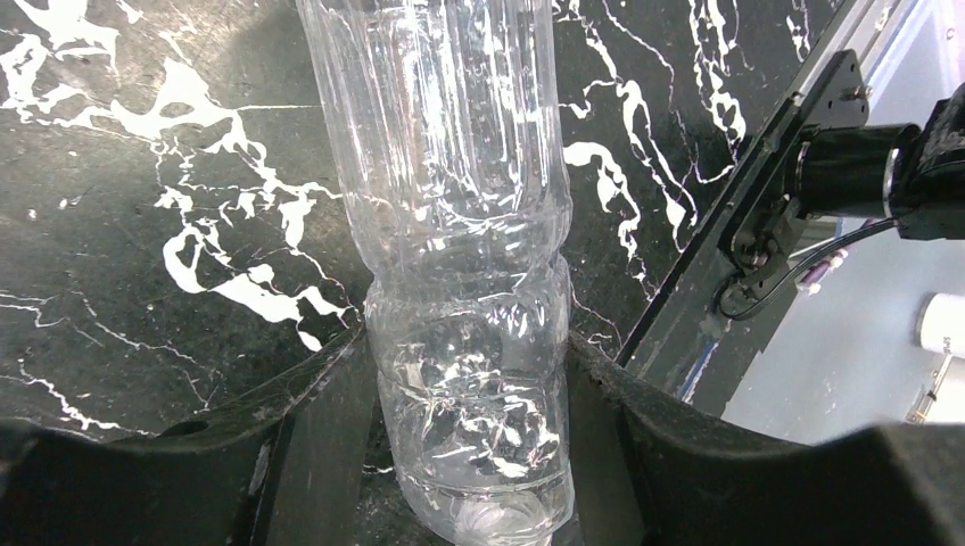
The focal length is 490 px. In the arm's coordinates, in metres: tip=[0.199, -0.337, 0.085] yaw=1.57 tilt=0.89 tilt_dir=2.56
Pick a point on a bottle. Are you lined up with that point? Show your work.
Bottle: at (437, 68)
Spot straight below the gripper: (467, 339)
Error right in the picture ≈ -0.023 m
Error up in the picture ≈ 0.070 m
Picture right, in the arm's axes = (cos(yaw), sin(yaw)) = (cos(1.57), sin(1.57)) = (0.001, 1.000)
Picture up, in the arm's axes = (-sin(yaw), cos(yaw)) = (-1.000, 0.001)
Move = error right × picture right + error up × picture up = -0.023 × (0.001, 1.000) + 0.070 × (-1.000, 0.001) = (-0.070, -0.023) m
Target = tip + move = (0.199, -0.337) + (-0.070, -0.023) = (0.129, -0.360) m
Length of the move = √((-0.070)² + (-0.023)²) = 0.074 m
Lined up (within 0.02 m)? 0.074 ≥ 0.02, so no
